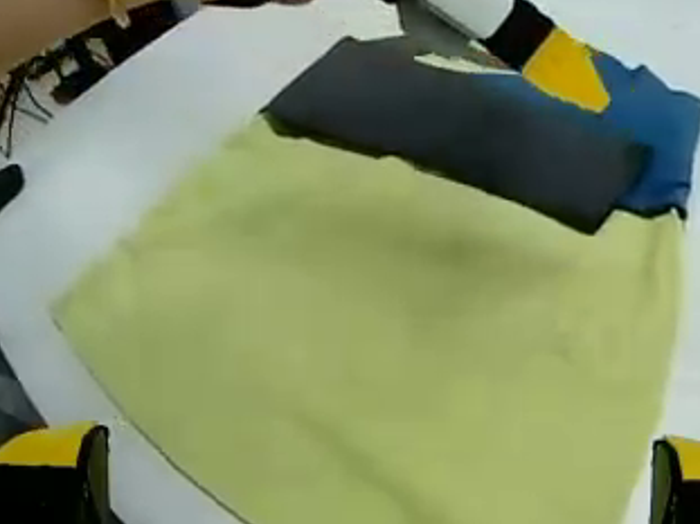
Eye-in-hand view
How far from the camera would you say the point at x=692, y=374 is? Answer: Estimated at 179 mm.
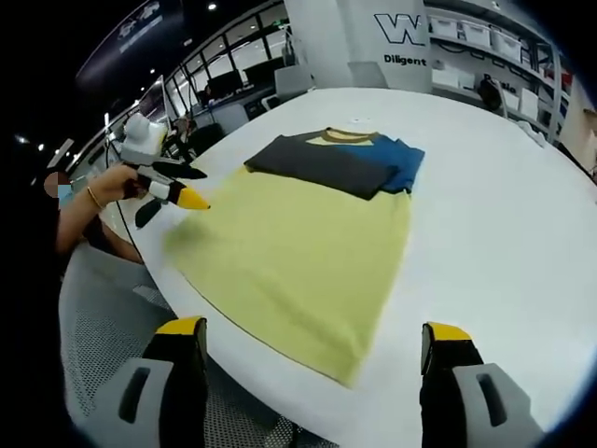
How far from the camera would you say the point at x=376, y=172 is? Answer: Estimated at 291 mm.
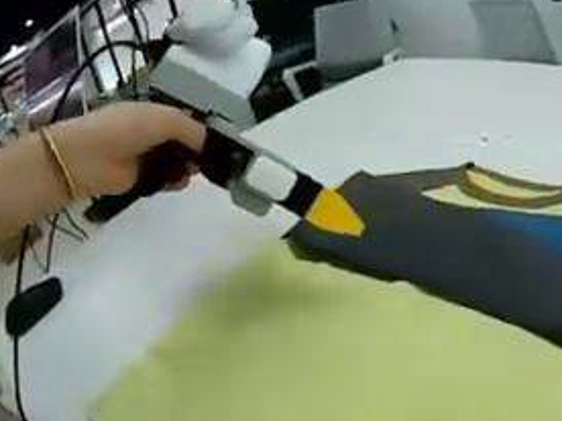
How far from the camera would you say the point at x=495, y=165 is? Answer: Estimated at 453 mm.
